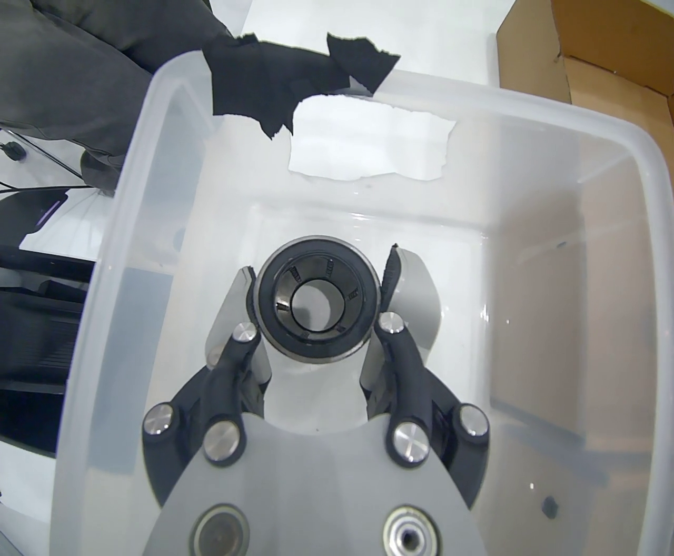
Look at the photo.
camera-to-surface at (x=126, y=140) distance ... 34 centimeters
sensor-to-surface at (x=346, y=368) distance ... 16 centimeters
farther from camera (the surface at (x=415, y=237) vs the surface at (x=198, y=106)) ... the surface at (x=415, y=237)
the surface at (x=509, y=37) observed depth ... 19 centimeters
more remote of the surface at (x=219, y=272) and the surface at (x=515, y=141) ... the surface at (x=219, y=272)
